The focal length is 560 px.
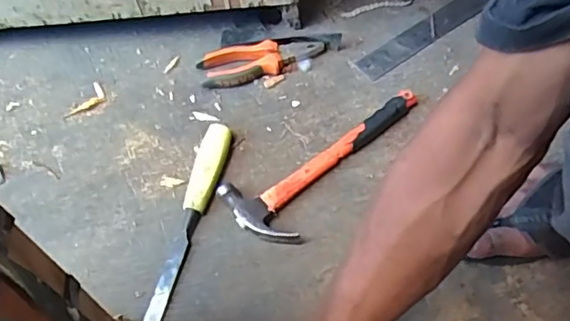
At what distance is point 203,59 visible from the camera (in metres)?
0.713

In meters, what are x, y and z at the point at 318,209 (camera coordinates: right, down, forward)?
(0.036, 0.053, 0.612)

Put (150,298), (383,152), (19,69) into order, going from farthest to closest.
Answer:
1. (19,69)
2. (383,152)
3. (150,298)

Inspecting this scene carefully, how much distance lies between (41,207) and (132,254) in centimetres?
12.6

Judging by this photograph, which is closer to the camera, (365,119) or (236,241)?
(236,241)

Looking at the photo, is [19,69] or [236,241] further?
[19,69]

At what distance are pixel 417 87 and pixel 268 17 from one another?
21.8cm

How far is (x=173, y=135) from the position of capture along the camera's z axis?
67.1cm

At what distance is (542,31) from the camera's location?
30.1cm

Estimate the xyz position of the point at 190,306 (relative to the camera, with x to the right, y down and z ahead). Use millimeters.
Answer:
(-95, 146, 560)

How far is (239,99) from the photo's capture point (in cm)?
69.5

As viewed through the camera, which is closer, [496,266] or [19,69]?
[496,266]

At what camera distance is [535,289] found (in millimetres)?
563

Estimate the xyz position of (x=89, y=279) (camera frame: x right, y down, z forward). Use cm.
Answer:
(-20.2, 12.3, 57.5)

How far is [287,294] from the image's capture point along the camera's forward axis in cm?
56.7

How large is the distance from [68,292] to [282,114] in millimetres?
346

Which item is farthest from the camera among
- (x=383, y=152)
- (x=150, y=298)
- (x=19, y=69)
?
(x=19, y=69)

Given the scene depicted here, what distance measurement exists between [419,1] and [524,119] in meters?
0.468

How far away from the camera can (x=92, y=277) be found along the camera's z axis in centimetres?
57.5

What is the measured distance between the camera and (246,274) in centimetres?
57.6

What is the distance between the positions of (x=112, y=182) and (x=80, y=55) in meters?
0.200

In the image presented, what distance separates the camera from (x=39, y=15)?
685 mm

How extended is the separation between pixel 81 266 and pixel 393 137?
1.230 feet
